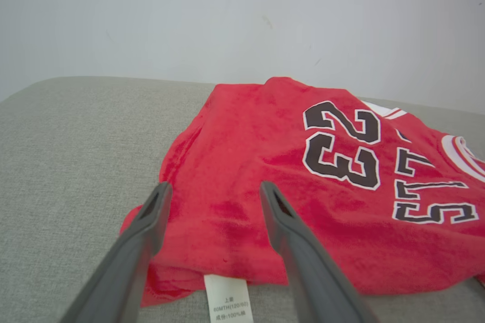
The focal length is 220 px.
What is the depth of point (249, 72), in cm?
67.8
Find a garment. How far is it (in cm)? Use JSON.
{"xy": [326, 179], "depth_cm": 19.2}
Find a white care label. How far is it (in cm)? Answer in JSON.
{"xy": [228, 298], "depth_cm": 13.8}
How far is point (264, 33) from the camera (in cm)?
60.9
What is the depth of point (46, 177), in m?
0.204
